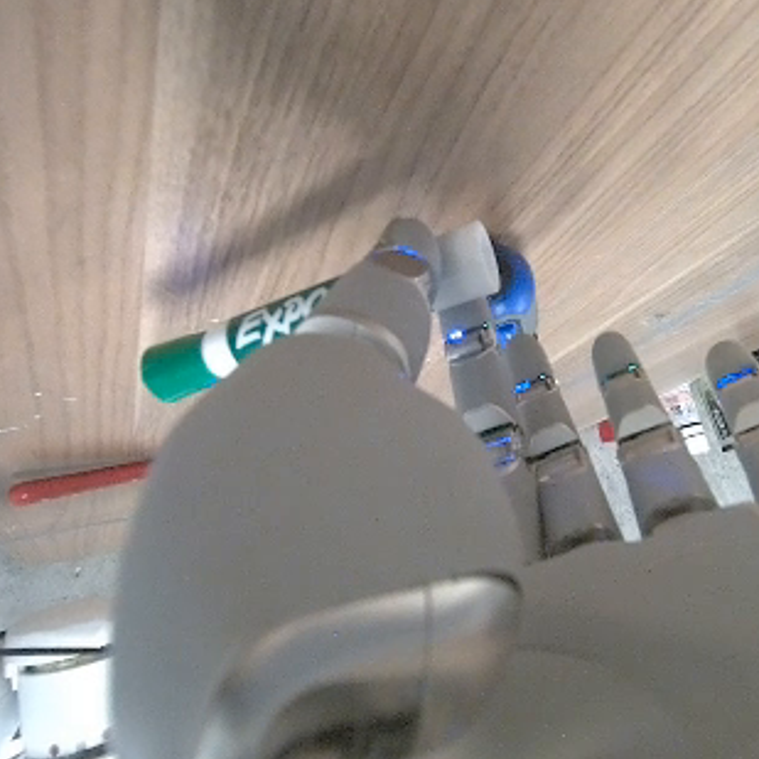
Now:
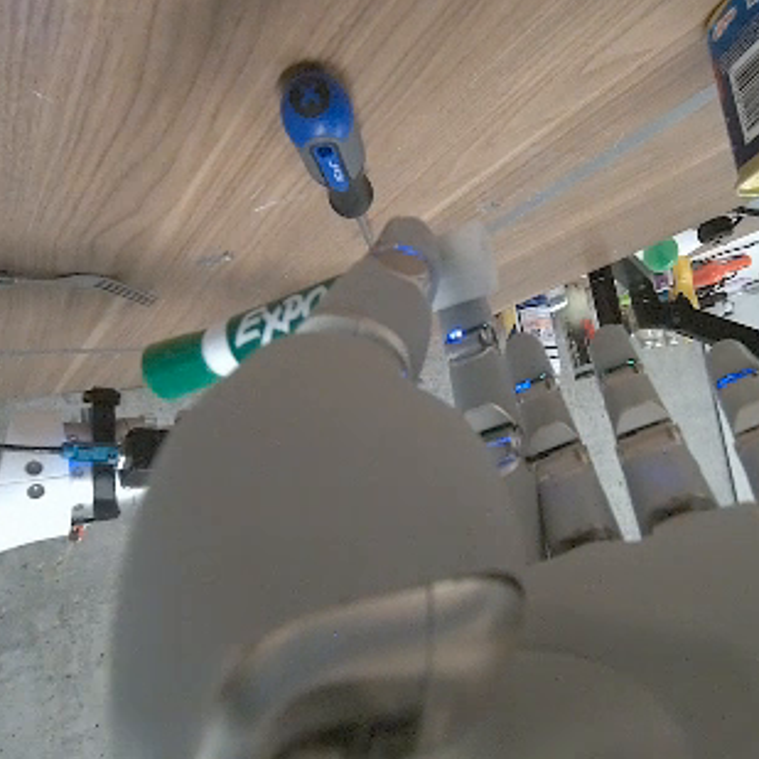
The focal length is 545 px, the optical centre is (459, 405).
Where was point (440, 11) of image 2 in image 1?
[639, 157]
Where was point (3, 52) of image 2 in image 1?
[185, 295]
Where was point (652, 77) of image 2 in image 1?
out of view
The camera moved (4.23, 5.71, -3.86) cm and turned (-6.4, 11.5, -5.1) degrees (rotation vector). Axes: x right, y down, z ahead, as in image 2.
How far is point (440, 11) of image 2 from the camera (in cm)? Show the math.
In image 1: (639, 157)
Lens distortion: small, but non-square pixels can throw off triangulation
Estimated depth ≈ 23.9 cm
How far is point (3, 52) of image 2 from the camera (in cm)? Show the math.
In image 1: (185, 295)
Lens distortion: small, but non-square pixels can throw off triangulation
Estimated depth ≈ 21.4 cm
